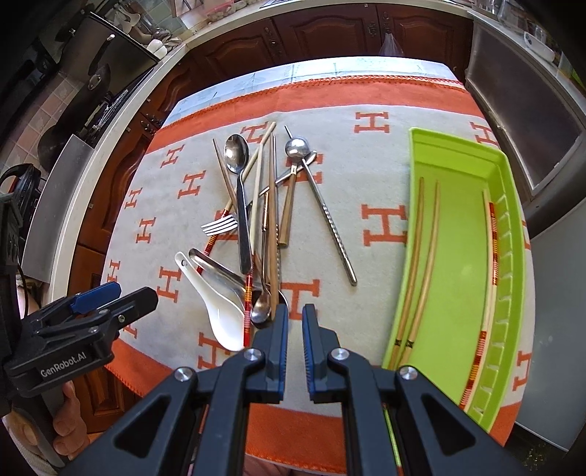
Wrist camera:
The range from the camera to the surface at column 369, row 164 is twenty-two centimetres.
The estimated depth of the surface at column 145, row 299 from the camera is thirteen centimetres.
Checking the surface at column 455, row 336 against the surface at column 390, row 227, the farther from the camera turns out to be the surface at column 390, row 227.
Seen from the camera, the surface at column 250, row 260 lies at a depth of twenty-one centimetres.
